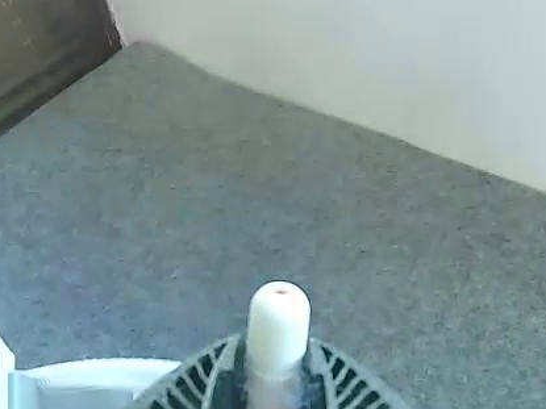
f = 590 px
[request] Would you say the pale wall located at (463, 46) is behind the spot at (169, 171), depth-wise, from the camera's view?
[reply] nope
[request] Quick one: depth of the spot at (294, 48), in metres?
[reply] It's about 0.567 m away.
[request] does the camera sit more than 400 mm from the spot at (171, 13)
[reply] yep
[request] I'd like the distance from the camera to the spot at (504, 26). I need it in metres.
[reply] About 0.414 m.
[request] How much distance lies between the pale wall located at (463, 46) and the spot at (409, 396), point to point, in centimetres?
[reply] My estimate is 25.9 cm.
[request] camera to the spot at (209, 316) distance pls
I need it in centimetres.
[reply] It's 45.4 cm away.
